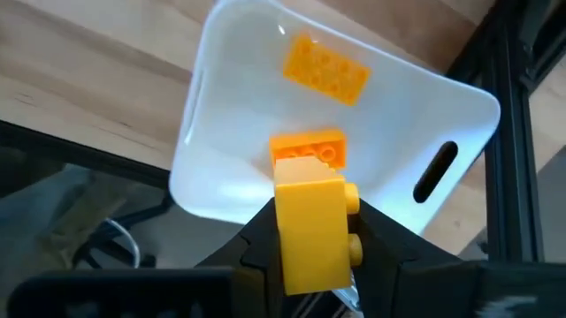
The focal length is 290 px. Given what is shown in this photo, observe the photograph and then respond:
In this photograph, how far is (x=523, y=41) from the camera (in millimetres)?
203

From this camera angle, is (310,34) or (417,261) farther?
(310,34)

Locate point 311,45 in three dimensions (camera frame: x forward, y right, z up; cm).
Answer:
(21.9, 1.8, 8.8)

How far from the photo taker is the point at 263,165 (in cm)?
27.1

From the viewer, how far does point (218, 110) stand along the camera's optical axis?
24.2 cm

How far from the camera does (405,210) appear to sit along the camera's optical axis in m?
0.261

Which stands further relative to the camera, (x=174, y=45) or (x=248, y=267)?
(x=174, y=45)

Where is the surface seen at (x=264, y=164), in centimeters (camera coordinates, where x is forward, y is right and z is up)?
(27.1, -2.1, -0.4)

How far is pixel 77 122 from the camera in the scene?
0.232 meters

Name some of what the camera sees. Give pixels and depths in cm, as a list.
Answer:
- yellow-orange block (308, 224): 8.1 cm
- white bin (221, 132): 25.0 cm

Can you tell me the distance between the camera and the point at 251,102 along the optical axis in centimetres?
24.5

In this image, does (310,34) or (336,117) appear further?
(336,117)

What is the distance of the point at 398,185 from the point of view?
0.918ft

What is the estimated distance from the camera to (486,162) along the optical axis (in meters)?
0.199

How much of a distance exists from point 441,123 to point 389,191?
84 mm

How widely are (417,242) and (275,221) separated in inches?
1.50

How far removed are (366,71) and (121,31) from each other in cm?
18.7

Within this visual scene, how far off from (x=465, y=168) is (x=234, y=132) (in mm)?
185
